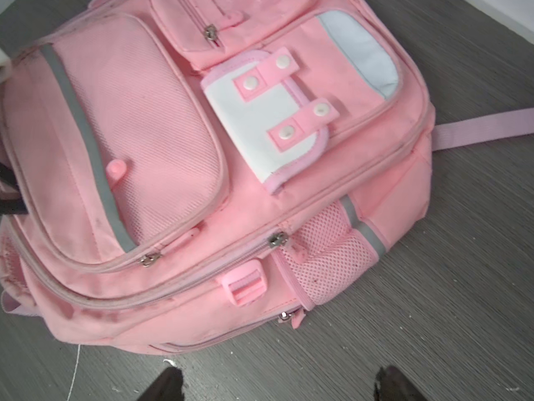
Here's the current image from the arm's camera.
If the pink buckle at pixel (244, 288) got shoved toward the loose strap at pixel (508, 125), would it move to the right from the camera's view?
yes
Suppose the camera were aimed squarely at the pink buckle at pixel (244, 288). Which way, left or right, should it pan to center the loose strap at pixel (508, 125)?
right
